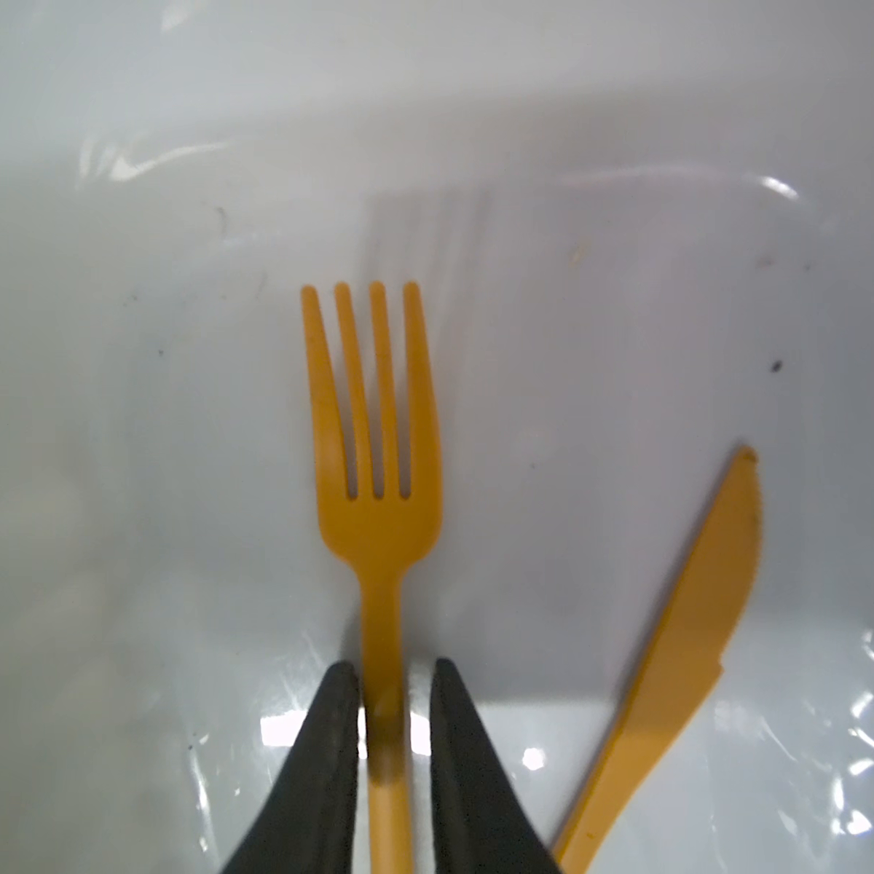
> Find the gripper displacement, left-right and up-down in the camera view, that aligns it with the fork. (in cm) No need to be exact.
0 to the left / 3 up
